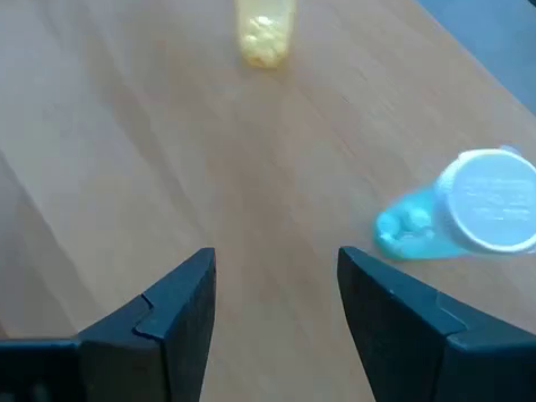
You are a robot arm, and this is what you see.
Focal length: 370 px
the move, not forward, that aims the claw at the yellow bottle at (265, 10)? No need to be exact. left: 0cm / up: 8cm
How far does the cap at (495, 205) sit from the gripper fingertips? No need to be exact. 6cm
Along the approach direction, how far must the gripper still advance to reach the yellow bottle at (265, 10)? No need to be exact. 8cm
